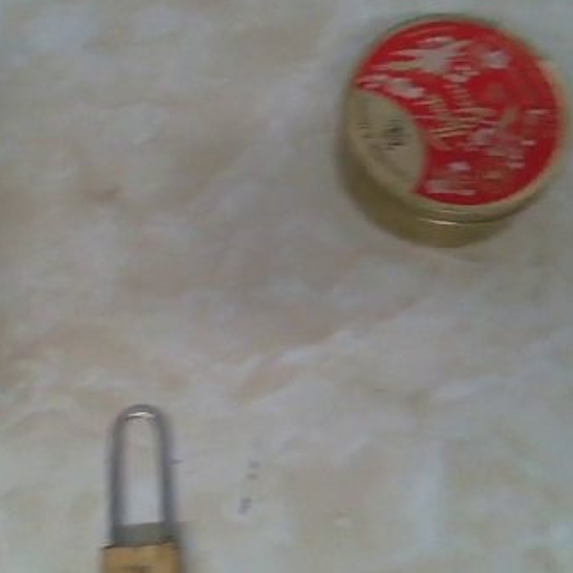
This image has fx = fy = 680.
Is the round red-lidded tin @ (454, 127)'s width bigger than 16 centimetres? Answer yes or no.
No.
